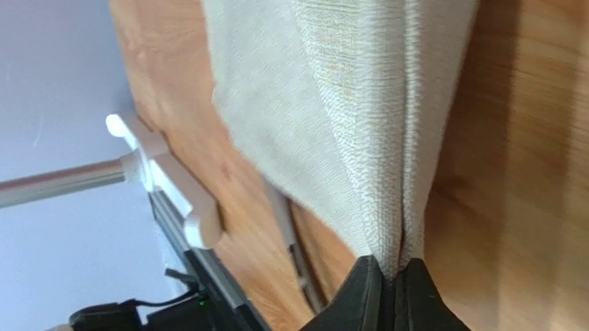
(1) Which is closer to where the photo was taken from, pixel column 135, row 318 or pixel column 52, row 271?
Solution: Pixel column 135, row 318
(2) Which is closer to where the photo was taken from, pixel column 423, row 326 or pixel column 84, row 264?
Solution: Pixel column 423, row 326
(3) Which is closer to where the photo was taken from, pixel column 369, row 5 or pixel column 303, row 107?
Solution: Pixel column 369, row 5
